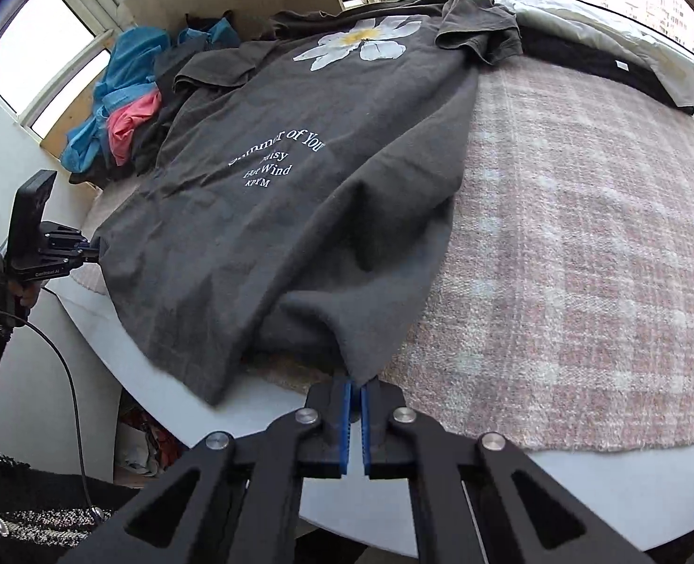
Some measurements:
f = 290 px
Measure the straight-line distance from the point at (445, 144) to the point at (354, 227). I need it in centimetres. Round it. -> Straight line: 7 centimetres.
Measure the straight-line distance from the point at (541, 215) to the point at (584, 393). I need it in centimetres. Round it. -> Straight line: 10 centimetres.
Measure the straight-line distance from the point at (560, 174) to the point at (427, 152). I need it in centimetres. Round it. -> Straight line: 9 centimetres.
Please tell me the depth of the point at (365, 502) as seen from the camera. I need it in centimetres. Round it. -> Its depth is about 11 centimetres.
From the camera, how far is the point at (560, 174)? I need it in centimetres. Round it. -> Somewhere near 14 centimetres.
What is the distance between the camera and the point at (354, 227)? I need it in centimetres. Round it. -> Depth: 14 centimetres.
